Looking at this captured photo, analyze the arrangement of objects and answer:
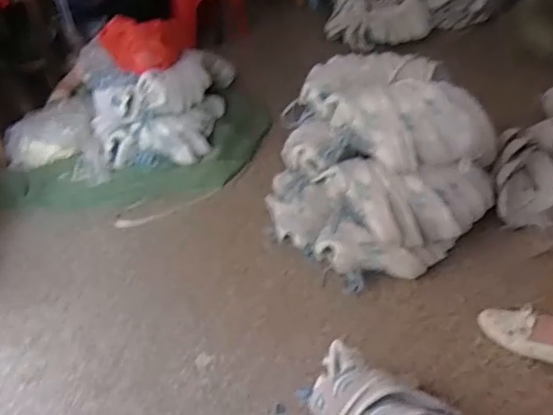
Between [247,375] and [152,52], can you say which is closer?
[247,375]

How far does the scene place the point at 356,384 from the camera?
88.7 centimetres

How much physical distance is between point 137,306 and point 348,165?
573mm

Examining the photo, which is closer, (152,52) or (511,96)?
(152,52)

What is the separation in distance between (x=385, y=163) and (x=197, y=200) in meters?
0.56

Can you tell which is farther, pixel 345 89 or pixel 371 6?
pixel 371 6

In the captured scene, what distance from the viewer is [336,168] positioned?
1.26 meters

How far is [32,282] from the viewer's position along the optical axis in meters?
1.26

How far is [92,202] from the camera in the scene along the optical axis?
1522 mm

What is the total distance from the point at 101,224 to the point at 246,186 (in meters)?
0.41

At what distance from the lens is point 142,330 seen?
1.15m

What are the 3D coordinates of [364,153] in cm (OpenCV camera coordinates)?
(19.4, -12.0, 122.4)

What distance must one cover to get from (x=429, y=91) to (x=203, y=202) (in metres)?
0.66

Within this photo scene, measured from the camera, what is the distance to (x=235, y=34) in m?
2.43

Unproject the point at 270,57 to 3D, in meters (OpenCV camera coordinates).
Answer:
(-0.026, -0.602, 2.190)

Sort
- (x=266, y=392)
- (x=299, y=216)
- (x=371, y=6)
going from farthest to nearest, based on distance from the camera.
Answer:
(x=371, y=6) > (x=299, y=216) > (x=266, y=392)

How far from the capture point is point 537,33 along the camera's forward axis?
197.4 centimetres

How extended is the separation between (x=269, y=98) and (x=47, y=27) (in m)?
0.87

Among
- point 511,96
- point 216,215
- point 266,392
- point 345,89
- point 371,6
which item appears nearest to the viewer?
point 266,392

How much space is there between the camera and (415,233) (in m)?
1.19

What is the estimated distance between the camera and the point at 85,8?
199.9 cm

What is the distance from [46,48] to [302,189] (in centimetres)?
124.8

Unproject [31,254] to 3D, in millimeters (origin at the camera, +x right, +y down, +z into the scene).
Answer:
(-612, 118, 1340)
